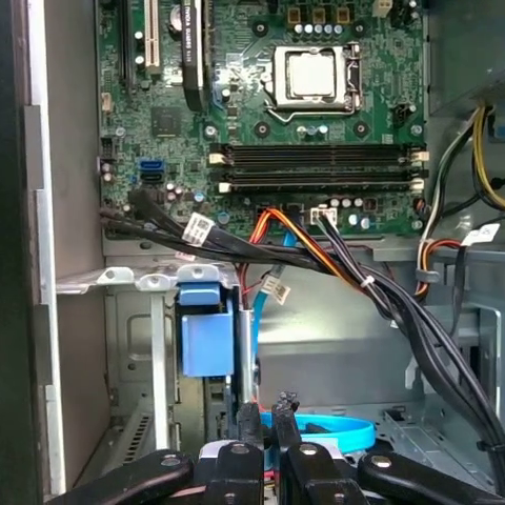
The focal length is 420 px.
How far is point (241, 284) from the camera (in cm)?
26.2
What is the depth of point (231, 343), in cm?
17.8
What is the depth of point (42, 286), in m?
0.160
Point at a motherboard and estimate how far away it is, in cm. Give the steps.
Pixel: (242, 107)
Endpoints: (100, 118), (423, 118)
Apparent size = 423 - 100 = 323 px
Physical size ~ 24.5 cm
Distance = focal length * physical size / apparent size = 420 * 24.5 / 323 = 31.9 cm
